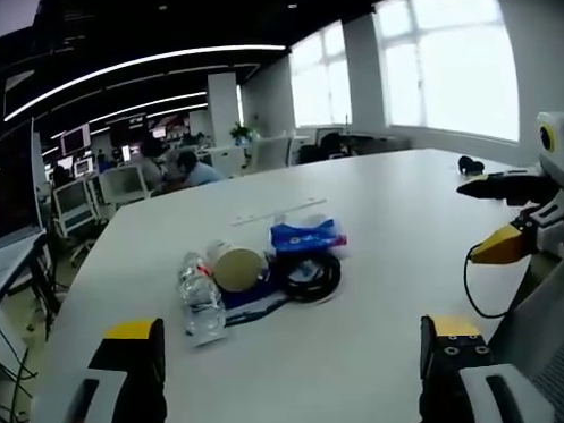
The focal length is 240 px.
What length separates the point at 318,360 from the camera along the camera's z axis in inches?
8.97

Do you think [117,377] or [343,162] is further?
[343,162]

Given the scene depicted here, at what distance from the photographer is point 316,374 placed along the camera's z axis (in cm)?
21.0

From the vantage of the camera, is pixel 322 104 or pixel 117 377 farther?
pixel 322 104

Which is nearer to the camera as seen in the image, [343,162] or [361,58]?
[343,162]

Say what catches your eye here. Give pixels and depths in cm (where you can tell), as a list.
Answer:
- coiled black cable (310, 276)
- clear plastic bottle (200, 297)
- cup (237, 267): 32.8 cm
- blue packet (304, 236): 43.9 cm

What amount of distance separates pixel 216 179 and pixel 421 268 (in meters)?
2.48

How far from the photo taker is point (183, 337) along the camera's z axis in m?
0.27

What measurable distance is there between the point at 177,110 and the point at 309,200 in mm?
5976

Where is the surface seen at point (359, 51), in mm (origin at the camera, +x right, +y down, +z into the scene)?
(1049, -2211, 2652)

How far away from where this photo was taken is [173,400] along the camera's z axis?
0.18 m

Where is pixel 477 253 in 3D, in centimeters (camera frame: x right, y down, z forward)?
(15.3, 3.1, 14.0)

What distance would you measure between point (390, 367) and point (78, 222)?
297.2 centimetres

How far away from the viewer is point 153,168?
2.19 metres

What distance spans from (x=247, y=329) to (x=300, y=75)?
4782mm

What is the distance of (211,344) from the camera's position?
0.856 feet

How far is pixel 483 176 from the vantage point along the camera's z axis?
0.22 m

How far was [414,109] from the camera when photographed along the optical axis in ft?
7.65
